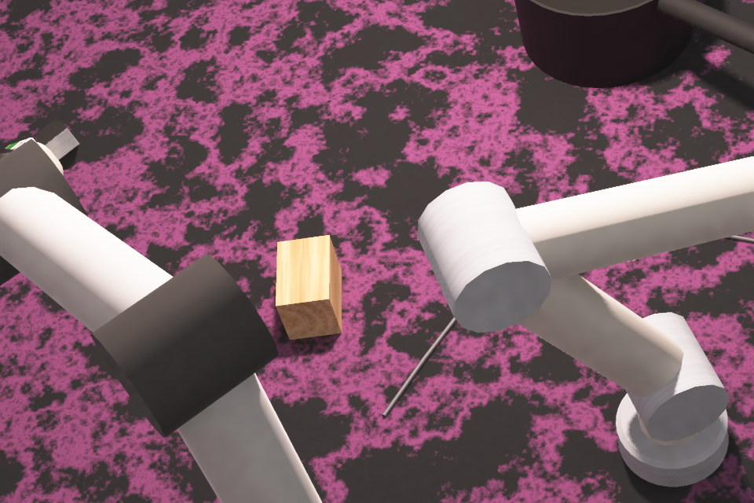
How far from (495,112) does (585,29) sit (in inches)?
4.79

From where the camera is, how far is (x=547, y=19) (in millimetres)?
1385

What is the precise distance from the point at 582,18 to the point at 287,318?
37.5 cm

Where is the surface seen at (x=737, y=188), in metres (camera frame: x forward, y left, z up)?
(0.999, -0.235, 0.041)

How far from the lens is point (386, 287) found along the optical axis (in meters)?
1.34

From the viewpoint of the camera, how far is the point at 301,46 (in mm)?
1545

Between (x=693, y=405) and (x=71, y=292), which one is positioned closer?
(x=71, y=292)

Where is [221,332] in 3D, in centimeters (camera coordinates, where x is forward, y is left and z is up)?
(75.6, 7.7, -4.0)

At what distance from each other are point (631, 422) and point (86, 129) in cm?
65.7

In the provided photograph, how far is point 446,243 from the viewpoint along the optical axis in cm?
93.2

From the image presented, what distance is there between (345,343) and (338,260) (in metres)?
0.08

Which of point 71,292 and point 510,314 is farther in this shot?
point 510,314

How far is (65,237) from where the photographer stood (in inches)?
33.82

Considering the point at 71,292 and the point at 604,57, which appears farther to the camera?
the point at 604,57

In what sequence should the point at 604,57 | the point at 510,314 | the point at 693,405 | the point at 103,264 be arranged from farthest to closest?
the point at 604,57 → the point at 693,405 → the point at 510,314 → the point at 103,264

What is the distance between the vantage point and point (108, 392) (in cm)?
132.5

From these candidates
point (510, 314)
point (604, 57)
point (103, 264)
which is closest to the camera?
point (103, 264)

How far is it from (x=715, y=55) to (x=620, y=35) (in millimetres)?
111

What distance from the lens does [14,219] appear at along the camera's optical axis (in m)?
0.90

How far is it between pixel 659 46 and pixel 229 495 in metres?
0.73

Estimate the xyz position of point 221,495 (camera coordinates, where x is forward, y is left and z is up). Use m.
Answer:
(0.841, 0.085, -0.134)

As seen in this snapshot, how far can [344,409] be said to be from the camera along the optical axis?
1268 mm

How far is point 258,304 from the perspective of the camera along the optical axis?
1353 millimetres
